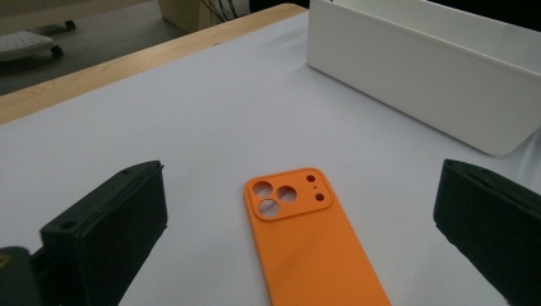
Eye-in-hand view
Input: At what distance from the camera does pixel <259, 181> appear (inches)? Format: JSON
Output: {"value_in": 9}
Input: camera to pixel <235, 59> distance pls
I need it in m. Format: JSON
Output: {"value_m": 0.40}
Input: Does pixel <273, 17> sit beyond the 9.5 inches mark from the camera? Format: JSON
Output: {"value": true}
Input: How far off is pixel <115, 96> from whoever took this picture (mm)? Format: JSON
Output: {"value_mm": 330}
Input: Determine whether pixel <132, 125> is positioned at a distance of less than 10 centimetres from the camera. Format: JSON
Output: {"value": false}
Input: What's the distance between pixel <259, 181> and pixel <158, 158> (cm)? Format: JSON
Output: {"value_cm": 10}
